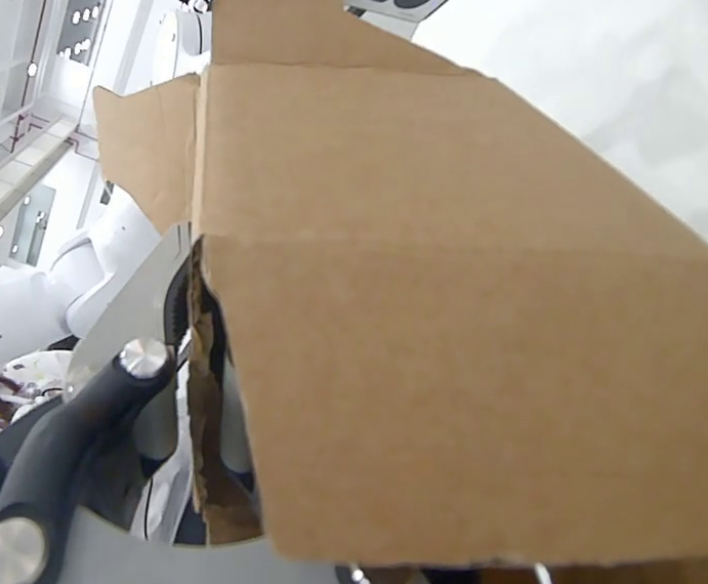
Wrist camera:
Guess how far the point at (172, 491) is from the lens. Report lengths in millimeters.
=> around 852 mm
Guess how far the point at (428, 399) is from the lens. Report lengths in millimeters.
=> around 71 mm
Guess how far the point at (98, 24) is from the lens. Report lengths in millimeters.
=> around 5175 mm
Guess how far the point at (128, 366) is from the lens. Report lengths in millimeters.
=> around 78 mm
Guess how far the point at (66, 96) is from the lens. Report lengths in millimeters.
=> around 5439 mm
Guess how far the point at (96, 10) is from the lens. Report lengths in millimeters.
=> around 5124 mm
